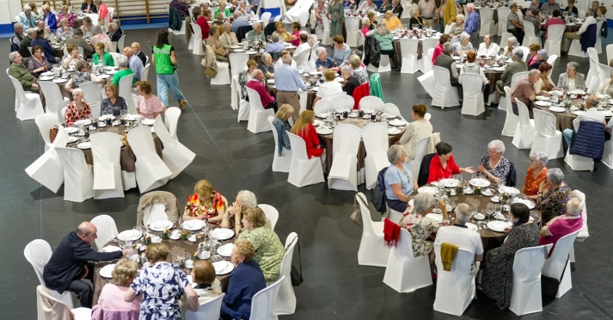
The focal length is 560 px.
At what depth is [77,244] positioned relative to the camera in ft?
15.6

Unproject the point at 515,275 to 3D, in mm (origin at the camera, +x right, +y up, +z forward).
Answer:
(1905, -1050, 5133)

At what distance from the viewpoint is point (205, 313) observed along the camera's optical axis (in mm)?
4273

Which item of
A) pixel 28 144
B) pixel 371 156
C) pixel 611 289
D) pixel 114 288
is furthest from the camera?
pixel 28 144

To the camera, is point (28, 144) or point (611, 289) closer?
point (611, 289)

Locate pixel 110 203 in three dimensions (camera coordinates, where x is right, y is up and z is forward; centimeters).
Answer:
(-258, -57, 741)

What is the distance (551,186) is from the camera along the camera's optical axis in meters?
5.81

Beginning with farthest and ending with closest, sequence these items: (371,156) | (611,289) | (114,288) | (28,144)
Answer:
(28,144) > (371,156) > (611,289) > (114,288)

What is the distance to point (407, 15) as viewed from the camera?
20.0 m

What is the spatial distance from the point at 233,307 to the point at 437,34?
10300mm

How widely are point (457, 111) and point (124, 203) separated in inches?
249

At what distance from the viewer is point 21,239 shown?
6.59 metres

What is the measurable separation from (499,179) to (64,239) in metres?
4.43

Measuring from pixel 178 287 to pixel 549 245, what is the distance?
10.8ft

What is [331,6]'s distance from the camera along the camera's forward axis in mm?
14453

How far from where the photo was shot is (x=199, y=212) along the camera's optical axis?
583cm

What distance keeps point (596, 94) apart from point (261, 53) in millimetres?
6477

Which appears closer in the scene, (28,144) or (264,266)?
(264,266)

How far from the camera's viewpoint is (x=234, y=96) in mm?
10695

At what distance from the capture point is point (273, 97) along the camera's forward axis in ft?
31.7

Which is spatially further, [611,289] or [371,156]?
[371,156]

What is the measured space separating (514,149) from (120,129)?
5.99m

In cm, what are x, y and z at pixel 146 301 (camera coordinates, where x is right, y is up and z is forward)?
(-116, -102, 407)
